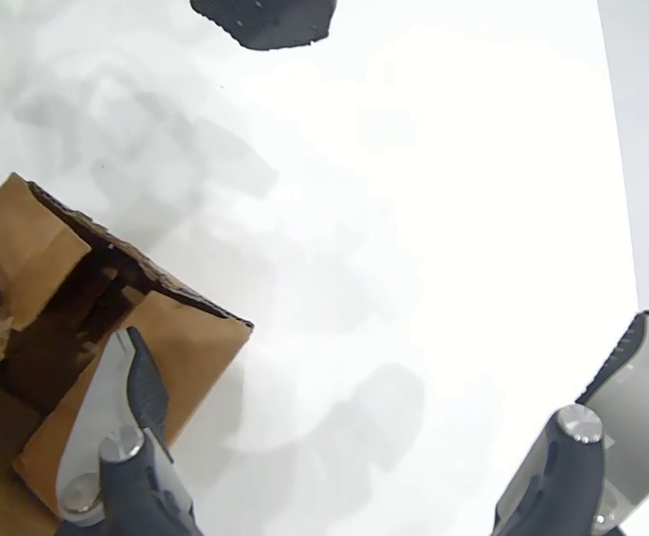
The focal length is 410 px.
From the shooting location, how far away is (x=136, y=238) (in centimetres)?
21.6

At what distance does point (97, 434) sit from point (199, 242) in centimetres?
14.4

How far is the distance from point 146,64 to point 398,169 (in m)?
0.146

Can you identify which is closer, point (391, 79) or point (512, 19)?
point (391, 79)

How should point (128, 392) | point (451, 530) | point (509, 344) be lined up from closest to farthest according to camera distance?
point (128, 392)
point (451, 530)
point (509, 344)

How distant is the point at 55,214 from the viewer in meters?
0.145

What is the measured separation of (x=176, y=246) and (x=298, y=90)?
11.3 centimetres

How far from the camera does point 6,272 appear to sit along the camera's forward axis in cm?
14.0

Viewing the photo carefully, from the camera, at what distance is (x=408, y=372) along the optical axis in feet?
0.742

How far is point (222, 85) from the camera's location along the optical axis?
0.240 metres

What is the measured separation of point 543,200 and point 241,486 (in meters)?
0.251

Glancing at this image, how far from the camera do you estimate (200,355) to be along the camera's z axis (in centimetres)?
12.7

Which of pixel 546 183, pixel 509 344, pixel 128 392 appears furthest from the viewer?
pixel 546 183

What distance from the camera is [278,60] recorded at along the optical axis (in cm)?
24.9

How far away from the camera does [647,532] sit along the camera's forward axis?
0.234 metres

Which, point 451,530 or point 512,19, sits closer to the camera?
point 451,530

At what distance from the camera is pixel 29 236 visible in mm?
142

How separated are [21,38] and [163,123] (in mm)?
80

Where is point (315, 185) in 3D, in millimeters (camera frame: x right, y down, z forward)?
(-7, -45, 238)

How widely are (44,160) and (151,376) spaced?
161 mm

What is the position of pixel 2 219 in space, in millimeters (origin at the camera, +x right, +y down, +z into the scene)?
(-105, -15, 144)

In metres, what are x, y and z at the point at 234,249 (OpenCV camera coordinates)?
(-0.048, -0.009, 0.223)

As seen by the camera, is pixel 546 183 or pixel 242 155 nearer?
pixel 242 155
